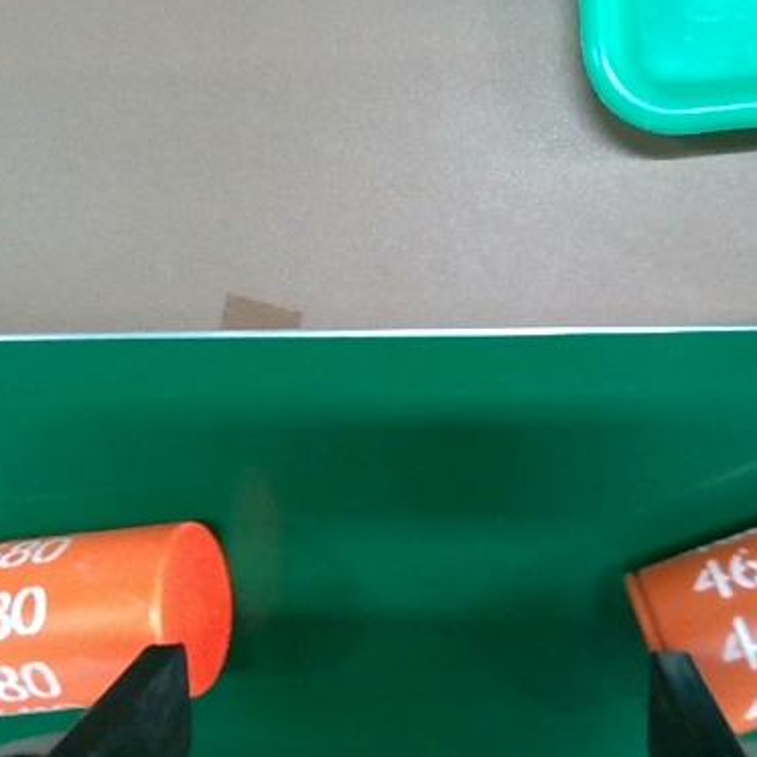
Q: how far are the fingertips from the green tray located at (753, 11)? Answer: Something like 24.0 centimetres.
